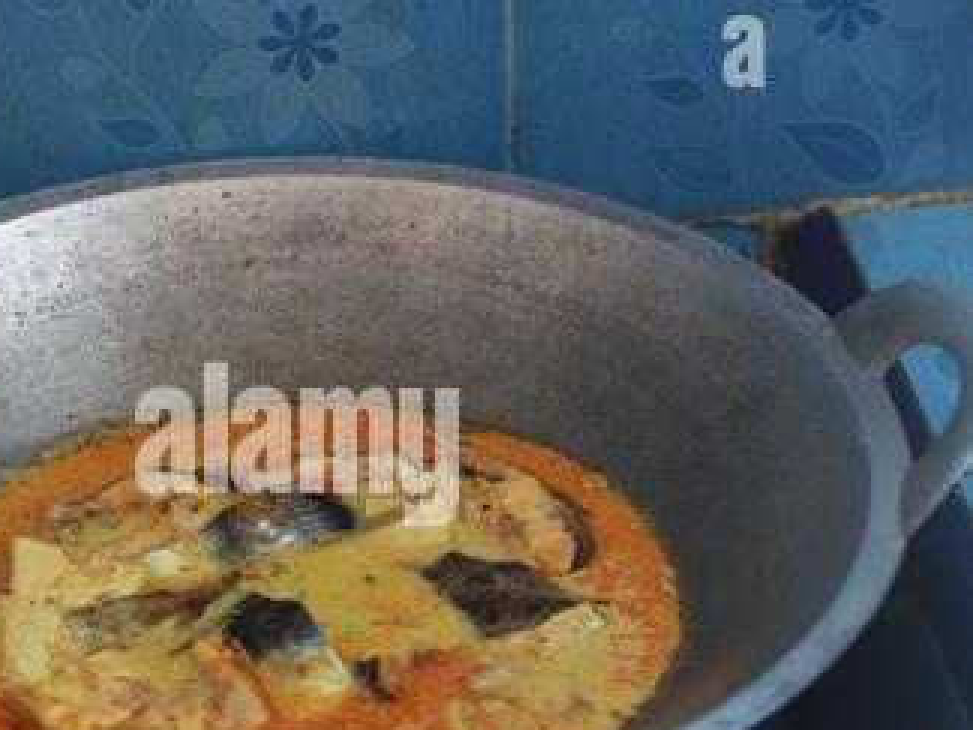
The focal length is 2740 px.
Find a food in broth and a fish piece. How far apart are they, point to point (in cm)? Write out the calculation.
Food in broth: at (286, 632), depth ≈ 79.8 cm
Fish piece: at (497, 593), depth ≈ 82.4 cm
Offset in the image plane ≈ 6.4 cm
Depth offset = 82.4 − 79.8 = 2.6 cm
Total distance = √(offset in the image plane² + depth offset²) = √(6.4² + 2.6²) = 6.9 cm
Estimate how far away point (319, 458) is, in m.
0.884
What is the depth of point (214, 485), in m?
0.882
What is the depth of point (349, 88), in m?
0.918
